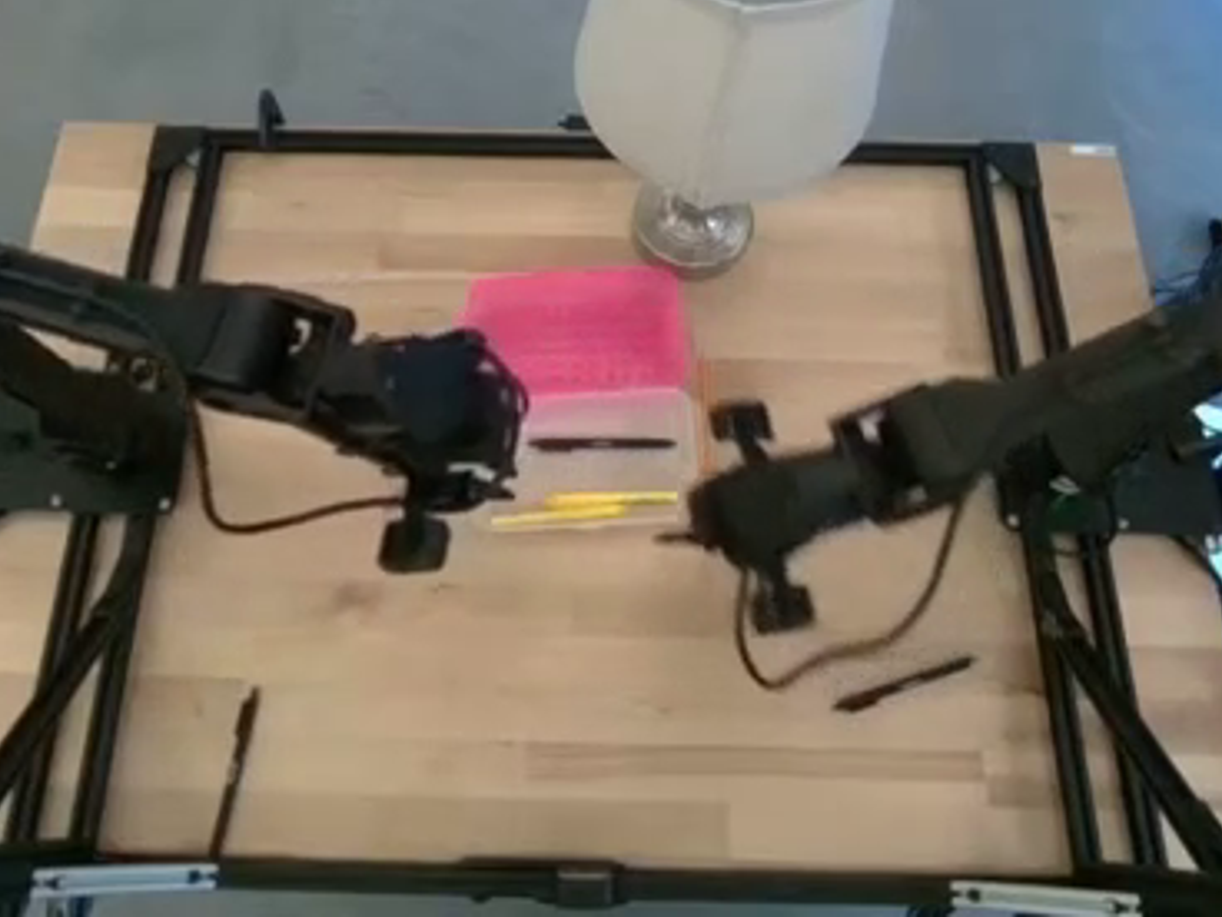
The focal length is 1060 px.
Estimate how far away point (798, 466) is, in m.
0.68
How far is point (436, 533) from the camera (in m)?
0.71
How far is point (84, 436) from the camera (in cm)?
89.1
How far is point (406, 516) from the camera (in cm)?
73.1
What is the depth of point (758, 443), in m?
0.85
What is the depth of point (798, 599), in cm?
80.5
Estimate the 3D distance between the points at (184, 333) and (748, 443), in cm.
43.9
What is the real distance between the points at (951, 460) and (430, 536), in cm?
34.6
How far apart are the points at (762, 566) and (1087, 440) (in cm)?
31.4
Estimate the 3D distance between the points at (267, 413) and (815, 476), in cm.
34.7
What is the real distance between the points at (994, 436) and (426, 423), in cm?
36.2
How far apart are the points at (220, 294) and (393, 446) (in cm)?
15.2
